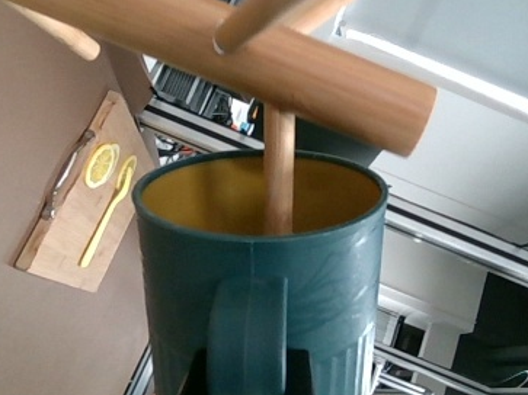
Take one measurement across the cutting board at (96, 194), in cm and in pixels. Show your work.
Physical span: about 23.6 cm
Opposite edges: (53, 280), (133, 122)
Apparent span = sqrt((133 - 53)^2 + (280 - 122)^2) = 177 px
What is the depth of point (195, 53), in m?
0.17
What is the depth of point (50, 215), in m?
0.65
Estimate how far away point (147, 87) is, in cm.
80.2
